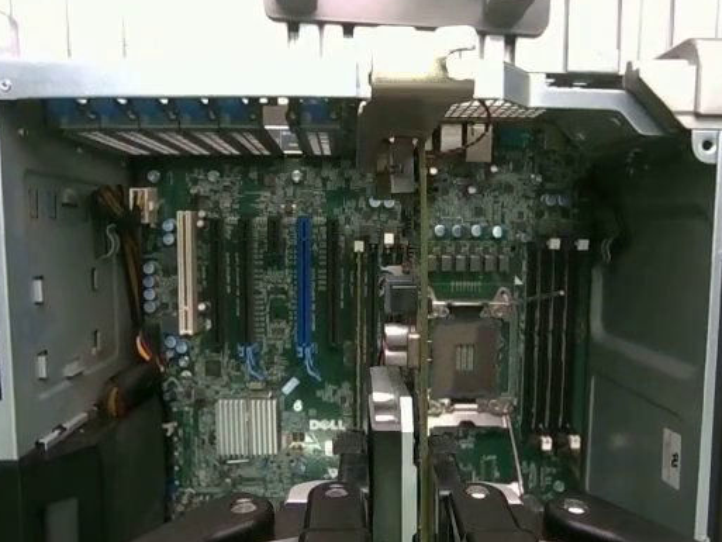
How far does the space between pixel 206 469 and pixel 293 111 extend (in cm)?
26.6

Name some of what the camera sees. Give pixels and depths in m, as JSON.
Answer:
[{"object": "silver heatsink", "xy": [247, 424], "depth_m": 0.394}, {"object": "CPU socket", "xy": [463, 361], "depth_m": 0.399}]

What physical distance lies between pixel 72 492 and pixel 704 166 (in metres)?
0.35

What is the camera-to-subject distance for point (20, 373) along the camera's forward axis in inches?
10.10

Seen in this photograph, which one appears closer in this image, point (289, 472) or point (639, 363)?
point (639, 363)

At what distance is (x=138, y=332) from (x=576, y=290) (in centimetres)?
31.4

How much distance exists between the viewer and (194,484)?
0.40m

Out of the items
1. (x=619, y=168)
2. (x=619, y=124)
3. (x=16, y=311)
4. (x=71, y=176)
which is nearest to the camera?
(x=16, y=311)

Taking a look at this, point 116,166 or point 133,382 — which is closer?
point 133,382

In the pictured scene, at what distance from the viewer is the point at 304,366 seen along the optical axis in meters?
0.40

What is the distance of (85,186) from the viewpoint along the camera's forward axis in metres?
0.32

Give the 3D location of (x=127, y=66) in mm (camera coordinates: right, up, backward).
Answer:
(-100, 88, -238)

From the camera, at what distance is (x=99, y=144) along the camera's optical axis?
0.33 m

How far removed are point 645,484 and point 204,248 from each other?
0.32m

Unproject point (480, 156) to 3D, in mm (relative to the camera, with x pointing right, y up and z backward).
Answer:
(78, 74, -363)

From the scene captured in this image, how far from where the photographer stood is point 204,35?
0.40 metres

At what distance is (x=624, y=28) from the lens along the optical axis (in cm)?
41.0

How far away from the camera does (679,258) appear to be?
0.938ft
